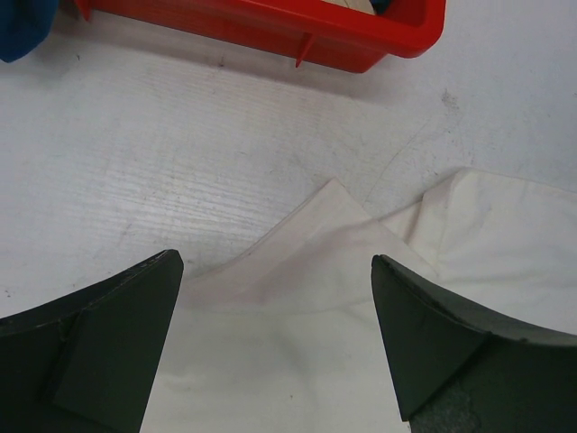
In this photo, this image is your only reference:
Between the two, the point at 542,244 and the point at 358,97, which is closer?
the point at 358,97

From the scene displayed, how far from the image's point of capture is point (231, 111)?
0.261 meters

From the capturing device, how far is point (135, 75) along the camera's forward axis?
9.70 inches

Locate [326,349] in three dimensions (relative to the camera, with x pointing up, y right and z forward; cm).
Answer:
(-9.7, 3.0, 26.6)

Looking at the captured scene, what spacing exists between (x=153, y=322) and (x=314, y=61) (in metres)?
0.230

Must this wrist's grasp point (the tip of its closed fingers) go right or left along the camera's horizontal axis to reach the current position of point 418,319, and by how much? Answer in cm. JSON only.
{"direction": "right", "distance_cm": 4.1}

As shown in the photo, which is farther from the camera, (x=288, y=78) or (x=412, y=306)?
(x=288, y=78)

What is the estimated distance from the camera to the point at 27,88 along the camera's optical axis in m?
0.230

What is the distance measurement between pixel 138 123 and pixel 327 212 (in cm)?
15.0

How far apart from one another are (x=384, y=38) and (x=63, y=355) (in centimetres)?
21.5

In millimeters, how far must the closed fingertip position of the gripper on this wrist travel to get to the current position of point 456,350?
85

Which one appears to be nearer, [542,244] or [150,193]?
[150,193]

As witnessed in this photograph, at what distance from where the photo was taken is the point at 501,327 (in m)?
0.075

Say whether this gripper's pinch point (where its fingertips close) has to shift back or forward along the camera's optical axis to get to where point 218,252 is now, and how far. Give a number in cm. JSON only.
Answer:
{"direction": "forward", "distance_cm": 10.4}

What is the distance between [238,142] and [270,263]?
0.092 m

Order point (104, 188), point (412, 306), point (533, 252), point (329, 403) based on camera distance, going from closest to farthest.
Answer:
1. point (412, 306)
2. point (104, 188)
3. point (329, 403)
4. point (533, 252)

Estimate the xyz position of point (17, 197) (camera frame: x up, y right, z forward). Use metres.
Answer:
(0.015, -0.174, 0.226)

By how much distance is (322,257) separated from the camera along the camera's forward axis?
0.270 meters

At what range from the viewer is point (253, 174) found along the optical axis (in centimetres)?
26.2

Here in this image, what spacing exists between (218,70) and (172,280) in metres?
0.179

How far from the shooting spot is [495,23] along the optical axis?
0.320 metres

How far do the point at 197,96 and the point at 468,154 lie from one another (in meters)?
0.230

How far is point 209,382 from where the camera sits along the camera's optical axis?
0.808ft

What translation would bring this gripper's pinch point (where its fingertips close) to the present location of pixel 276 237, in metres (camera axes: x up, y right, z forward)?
(0.004, -0.003, 0.114)

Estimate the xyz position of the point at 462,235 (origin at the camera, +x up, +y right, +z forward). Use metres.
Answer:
(-0.013, 0.148, 0.298)

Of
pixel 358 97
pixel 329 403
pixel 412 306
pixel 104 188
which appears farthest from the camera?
pixel 358 97

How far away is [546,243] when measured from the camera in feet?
1.046
